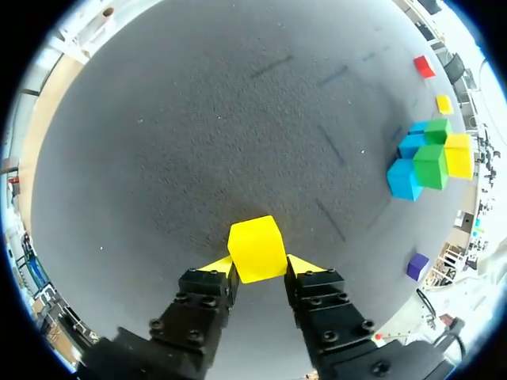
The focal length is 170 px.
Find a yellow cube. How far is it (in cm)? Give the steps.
Position in the image: (256, 247)
Edge pixels: (231, 256), (283, 243)
Apparent span = √((283 − 231)² + (256 − 243)²) = 54 px
Real span ≈ 3.0 cm
Distance from the camera = focal length × real span ÷ apparent span = 170 × 3.0 ÷ 54 = 9.4 cm
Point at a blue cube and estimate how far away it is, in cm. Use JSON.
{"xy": [404, 185], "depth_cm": 11.3}
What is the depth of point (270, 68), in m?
0.099
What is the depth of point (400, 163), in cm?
11.9
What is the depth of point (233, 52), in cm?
9.2
